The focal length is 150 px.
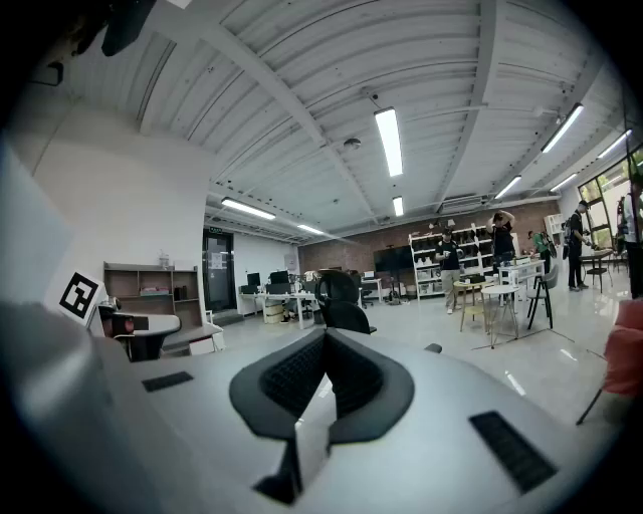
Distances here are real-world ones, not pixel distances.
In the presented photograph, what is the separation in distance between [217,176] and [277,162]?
1.066m

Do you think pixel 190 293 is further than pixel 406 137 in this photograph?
No

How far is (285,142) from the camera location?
5.605ft

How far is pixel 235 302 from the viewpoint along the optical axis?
4114mm

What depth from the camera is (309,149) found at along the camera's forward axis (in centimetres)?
190.7

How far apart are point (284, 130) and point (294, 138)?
17.9 centimetres

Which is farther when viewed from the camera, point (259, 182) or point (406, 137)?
point (259, 182)

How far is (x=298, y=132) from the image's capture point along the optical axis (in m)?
1.582

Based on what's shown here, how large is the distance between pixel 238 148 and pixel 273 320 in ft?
12.131

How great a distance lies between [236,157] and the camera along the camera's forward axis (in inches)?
69.73

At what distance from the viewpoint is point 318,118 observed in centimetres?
143.1

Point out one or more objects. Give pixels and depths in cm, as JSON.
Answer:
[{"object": "chair", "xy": [340, 300], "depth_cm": 64.4}]

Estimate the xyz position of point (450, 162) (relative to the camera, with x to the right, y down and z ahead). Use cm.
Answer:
(238.2, -177.3, 214.8)

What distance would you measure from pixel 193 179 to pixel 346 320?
6.961 feet

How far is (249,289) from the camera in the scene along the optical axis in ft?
13.233

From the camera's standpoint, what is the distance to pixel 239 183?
7.837 ft

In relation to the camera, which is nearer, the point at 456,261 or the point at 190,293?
the point at 190,293

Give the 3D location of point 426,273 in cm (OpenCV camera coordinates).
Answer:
(295.1, 55.0, 397.7)
